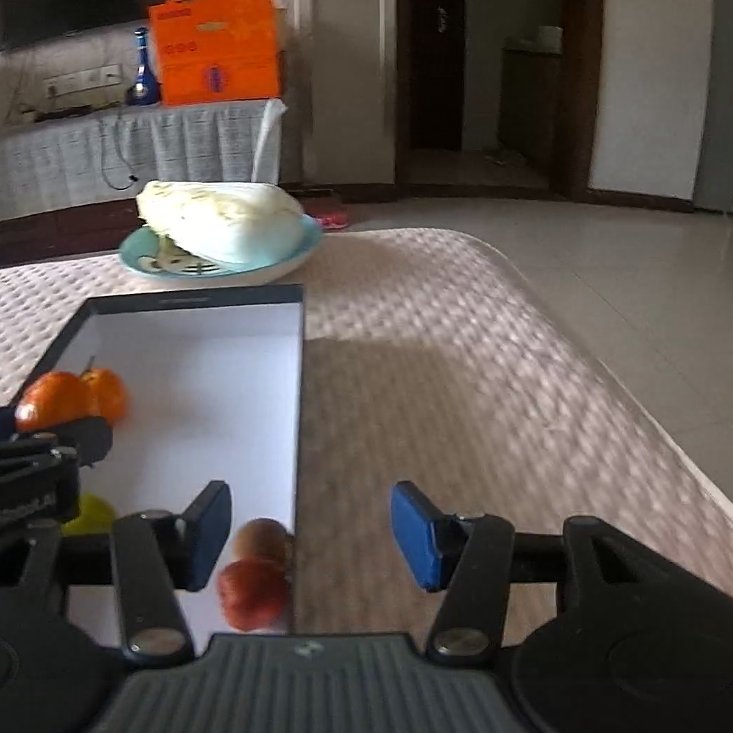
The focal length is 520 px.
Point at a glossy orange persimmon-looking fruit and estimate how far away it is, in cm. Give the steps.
Pixel: (102, 379)
Endpoints: (96, 368), (122, 418)
Size in pixels = sqrt((122 - 96)**2 + (418 - 368)**2) = 56 px
Actual size ~ 3.5 cm
Depth = focal length * actual size / size in pixels = 520 * 3.5 / 56 = 32.5 cm
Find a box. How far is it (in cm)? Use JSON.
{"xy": [216, 45], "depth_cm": 144.6}
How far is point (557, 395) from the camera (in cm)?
32.9
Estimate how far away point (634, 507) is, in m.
0.241
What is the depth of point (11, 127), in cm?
182.8
